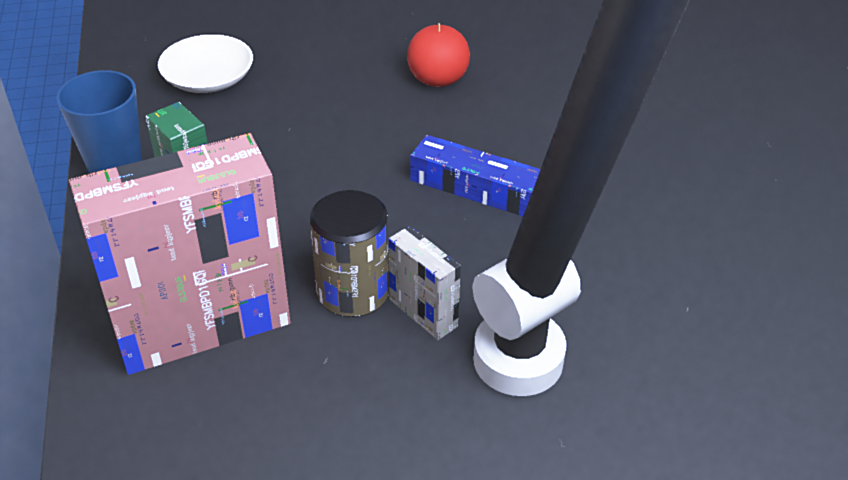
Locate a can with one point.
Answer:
(350, 252)

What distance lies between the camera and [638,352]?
38.92 inches

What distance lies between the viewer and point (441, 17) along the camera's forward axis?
4.674 feet

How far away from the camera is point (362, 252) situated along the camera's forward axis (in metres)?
0.955

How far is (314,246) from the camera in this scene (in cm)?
97.4

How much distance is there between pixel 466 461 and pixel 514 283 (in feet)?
0.542

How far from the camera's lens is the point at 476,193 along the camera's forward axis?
3.728 ft

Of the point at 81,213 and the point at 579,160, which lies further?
the point at 81,213

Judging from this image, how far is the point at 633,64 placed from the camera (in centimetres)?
65.1

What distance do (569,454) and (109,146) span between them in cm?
59.1

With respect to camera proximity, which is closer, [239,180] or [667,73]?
[239,180]

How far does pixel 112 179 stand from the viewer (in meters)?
0.870

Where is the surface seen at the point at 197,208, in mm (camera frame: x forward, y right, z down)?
(868, -193, -27)

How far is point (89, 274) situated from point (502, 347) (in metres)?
0.441

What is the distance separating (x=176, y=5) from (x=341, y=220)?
0.636 metres

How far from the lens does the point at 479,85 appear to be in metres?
1.307

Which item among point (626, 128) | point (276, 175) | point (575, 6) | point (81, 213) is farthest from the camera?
point (575, 6)

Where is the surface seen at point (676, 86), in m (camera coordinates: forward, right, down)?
(1.309, 0.324, -0.197)

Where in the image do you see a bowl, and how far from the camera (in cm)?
(205,63), 133.1 cm
